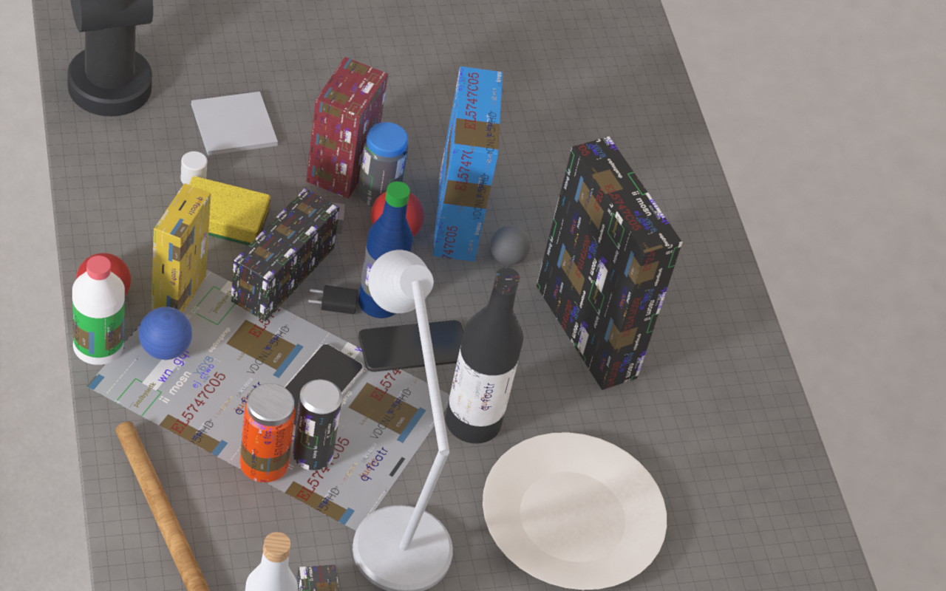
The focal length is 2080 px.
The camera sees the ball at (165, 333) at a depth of 2.71 m.
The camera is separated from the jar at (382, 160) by 2.91 m.
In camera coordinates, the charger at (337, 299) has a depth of 2.85 m.
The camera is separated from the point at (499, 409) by 2.71 m.
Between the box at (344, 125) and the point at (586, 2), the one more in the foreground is the box at (344, 125).
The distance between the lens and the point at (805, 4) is 4.64 m.
